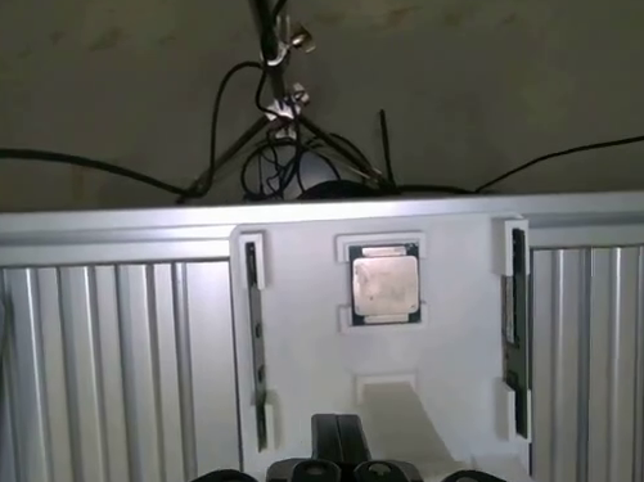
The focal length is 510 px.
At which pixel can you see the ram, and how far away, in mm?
(516, 325), 329 mm

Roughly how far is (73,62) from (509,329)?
46.16 inches

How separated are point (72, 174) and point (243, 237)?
1008 mm

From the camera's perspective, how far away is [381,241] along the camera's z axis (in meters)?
0.330

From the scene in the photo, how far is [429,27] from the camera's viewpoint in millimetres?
1184

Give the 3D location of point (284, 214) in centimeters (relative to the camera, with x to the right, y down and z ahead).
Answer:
(-2.5, -1.8, 33.9)

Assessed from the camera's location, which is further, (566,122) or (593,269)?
(566,122)

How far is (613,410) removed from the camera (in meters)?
0.365

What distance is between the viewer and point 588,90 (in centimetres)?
120.5

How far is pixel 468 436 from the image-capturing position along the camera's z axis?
1.150ft

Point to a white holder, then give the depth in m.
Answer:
(315,312), 0.340 m

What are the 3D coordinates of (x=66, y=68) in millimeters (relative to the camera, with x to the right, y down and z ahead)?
(-596, -402, 1146)

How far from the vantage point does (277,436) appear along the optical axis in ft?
1.132

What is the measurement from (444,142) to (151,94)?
690 millimetres

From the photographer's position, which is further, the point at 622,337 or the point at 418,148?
the point at 418,148

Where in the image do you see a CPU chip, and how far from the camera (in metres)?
(383, 283), 0.327 metres

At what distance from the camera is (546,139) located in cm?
120.0

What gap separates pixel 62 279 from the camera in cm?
33.8

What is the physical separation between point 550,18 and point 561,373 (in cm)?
110.1

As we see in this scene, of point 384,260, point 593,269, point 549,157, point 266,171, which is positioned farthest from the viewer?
point 549,157
